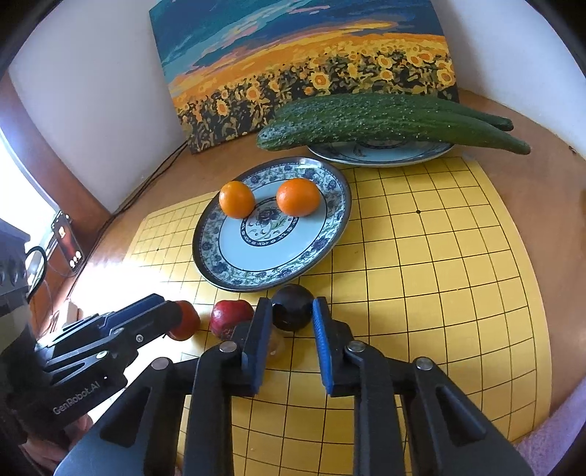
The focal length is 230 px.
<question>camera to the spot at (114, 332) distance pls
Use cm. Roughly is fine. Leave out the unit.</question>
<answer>9</answer>
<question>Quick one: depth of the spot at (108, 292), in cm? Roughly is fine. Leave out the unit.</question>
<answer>25</answer>
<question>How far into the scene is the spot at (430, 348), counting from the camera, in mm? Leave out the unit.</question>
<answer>103</answer>
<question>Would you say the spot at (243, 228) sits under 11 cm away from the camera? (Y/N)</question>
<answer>N.</answer>
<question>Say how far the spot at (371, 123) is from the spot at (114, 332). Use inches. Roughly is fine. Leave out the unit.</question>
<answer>10</answer>
